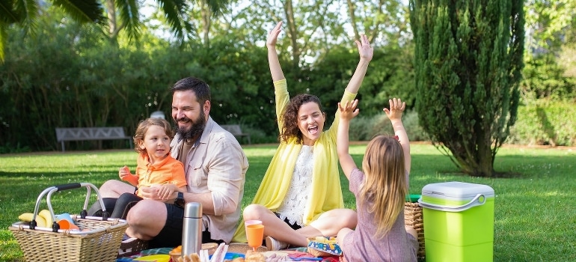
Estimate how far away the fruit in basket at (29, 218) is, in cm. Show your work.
Edge pixels: (19, 215), (46, 224)
True size across the line of sight ~ 17.7 cm
Size in pixels = sqrt((46 - 19)**2 + (224 - 215)**2) = 28 px
Focal length ~ 550 px
Depth = focal length * true size / size in pixels = 550 * 17.7 / 28 = 347.7 cm
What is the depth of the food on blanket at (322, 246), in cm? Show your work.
Edge pixels: (307, 247), (339, 246)
True size across the line of sight ~ 22.4 cm
Size in pixels = sqrt((339 - 307)**2 + (247 - 246)**2) = 32 px
Depth = focal length * true size / size in pixels = 550 * 22.4 / 32 = 385.0 cm
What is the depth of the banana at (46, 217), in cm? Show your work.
Edge pixels: (41, 210), (51, 227)
True size across the line of sight ~ 12.0 cm
Size in pixels = sqrt((51 - 41)**2 + (227 - 210)**2) = 20 px
Depth = focal length * true size / size in pixels = 550 * 12.0 / 20 = 330.0 cm
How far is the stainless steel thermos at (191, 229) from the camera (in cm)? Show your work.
Edge pixels: (192, 202), (190, 255)
True size across the line of sight ~ 33.2 cm
Size in pixels = sqrt((192 - 190)**2 + (255 - 202)**2) = 53 px
Depth = focal length * true size / size in pixels = 550 * 33.2 / 53 = 344.5 cm
